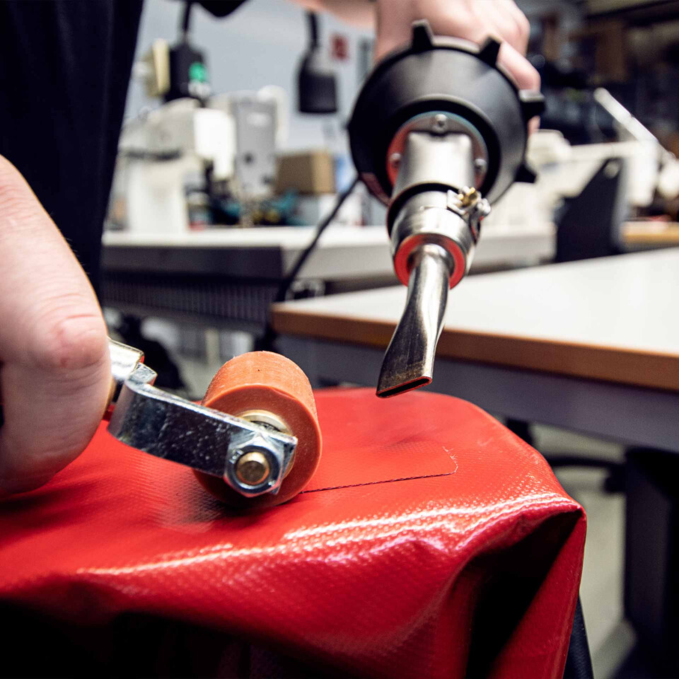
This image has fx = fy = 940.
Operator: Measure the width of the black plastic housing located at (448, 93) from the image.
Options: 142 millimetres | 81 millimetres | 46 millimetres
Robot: 81 millimetres
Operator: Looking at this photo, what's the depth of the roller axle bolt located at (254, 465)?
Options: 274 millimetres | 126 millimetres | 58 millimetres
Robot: 274 millimetres
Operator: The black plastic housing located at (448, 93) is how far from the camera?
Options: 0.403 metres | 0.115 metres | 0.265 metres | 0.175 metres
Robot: 0.403 metres
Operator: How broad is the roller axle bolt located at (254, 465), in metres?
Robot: 0.017 metres
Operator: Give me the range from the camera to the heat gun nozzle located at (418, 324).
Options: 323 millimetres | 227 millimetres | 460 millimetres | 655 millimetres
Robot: 323 millimetres
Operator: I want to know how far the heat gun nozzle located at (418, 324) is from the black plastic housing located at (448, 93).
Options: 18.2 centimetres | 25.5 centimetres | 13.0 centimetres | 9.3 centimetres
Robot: 13.0 centimetres
